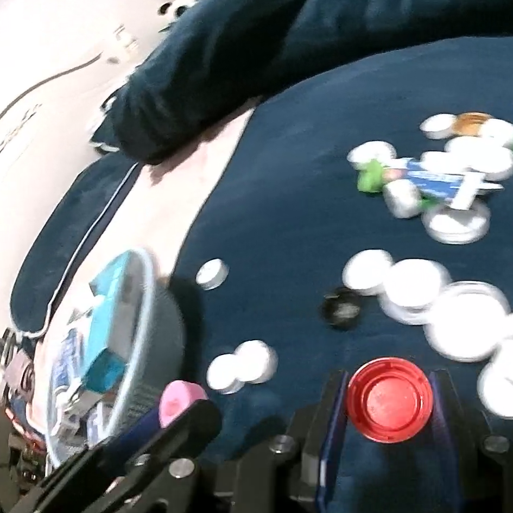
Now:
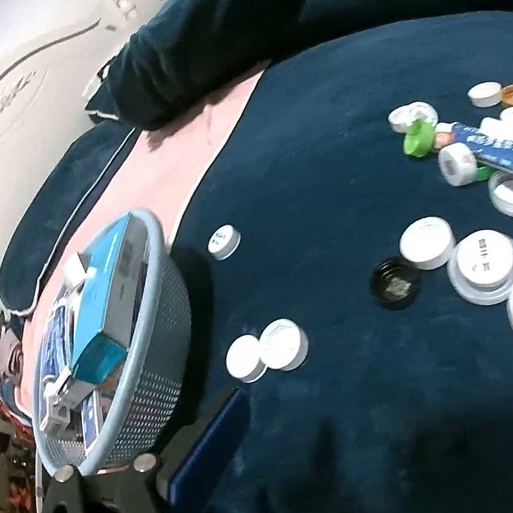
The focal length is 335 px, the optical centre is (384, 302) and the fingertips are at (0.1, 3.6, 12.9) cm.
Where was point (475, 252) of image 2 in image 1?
[401, 279]
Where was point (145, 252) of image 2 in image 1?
[142, 284]
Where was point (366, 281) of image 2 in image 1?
[319, 306]
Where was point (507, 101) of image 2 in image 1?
[457, 131]
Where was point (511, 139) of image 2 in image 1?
[451, 172]
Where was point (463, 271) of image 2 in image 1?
[390, 296]
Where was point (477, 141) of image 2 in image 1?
[421, 176]
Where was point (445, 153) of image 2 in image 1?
[387, 189]
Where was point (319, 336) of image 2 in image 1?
[281, 354]
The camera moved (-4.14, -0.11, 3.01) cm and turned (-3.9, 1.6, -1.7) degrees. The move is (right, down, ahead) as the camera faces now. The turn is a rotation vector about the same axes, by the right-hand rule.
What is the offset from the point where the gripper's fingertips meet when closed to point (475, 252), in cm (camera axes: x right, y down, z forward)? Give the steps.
Same point in image 1: (401, 279)
Lens distortion: small
Corrected for the turn = (401, 279) rotated by (3.9, -1.6, 1.7) degrees = (393, 256)
Disparity in x = 393 - 475 = -82 px
Pixels from centre = 393 - 384 = 9 px
Depth = (focal length * move right - pixels from centre * move ahead) / disparity = (335 * (-4.14) - 9 * 3.01) / (-82) = (-1386.9 - 27.09) / (-82) = -1413.99 / (-82) = 17.2 cm
Right of the camera: about 4.9 cm
Down from the camera: about -2.7 cm
Offset = (right, down, depth) - fingertips = (4.9, -2.7, 17.2) - (0.1, 3.6, 12.9) = (4.8, -6.3, 4.3) cm
Would the fingertips close on that exact spot? no
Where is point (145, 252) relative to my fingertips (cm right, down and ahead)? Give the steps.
Same point in image 1: (142, 284)
Lens distortion: too large to triangulate
Estimated depth: about 20.9 cm
Right of the camera: about -18.5 cm
Down from the camera: about -3.8 cm
Offset = (right, down, depth) - fingertips = (-18.5, -3.8, 20.9) - (0.1, 3.6, 12.9) = (-18.6, -7.4, 8.0) cm
Would the fingertips close on that exact spot? no
